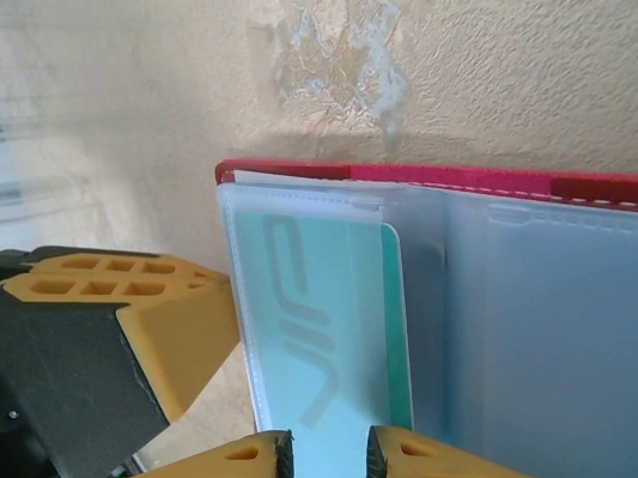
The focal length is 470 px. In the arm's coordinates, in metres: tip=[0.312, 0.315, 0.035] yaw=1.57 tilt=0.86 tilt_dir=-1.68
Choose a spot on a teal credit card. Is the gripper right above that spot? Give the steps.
Teal credit card: at (321, 294)
Going straight down, the gripper lands at: (372, 425)
Gap right in the image ≈ -0.016 m
Gap up in the image ≈ 0.026 m
Image right, in the arm's axes = (cos(yaw), sin(yaw)) = (cos(1.57), sin(1.57)) = (0.001, 1.000)
Image up, in the arm's axes = (-sin(yaw), cos(yaw)) = (-1.000, 0.001)
Move = gap right × image right + gap up × image up = -0.016 × (0.001, 1.000) + 0.026 × (-1.000, 0.001) = (-0.026, -0.016) m
Target = tip + move = (0.312, 0.315) + (-0.026, -0.016) = (0.286, 0.299) m
Length of the move = √((-0.026)² + (-0.016)²) = 0.031 m
Lined up (within 0.02 m)? 0.031 ≥ 0.02, so no
